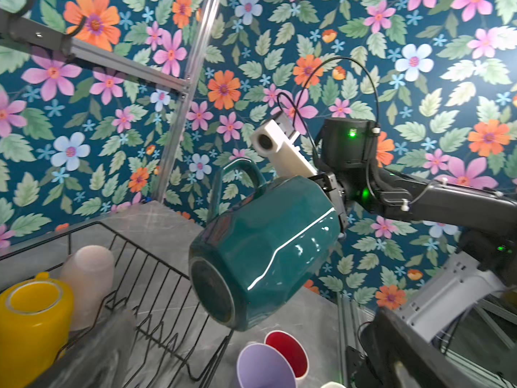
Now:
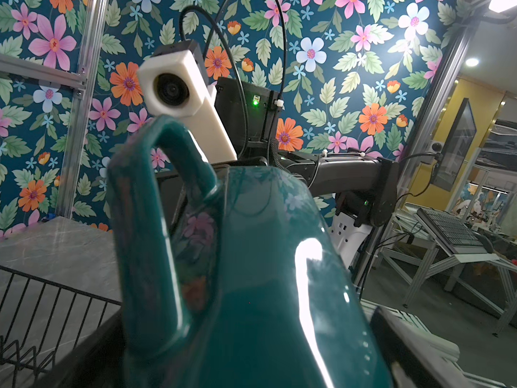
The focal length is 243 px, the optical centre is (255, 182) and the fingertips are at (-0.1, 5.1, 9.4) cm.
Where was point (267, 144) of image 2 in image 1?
[366, 164]
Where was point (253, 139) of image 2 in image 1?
[353, 161]
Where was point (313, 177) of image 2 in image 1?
[418, 197]
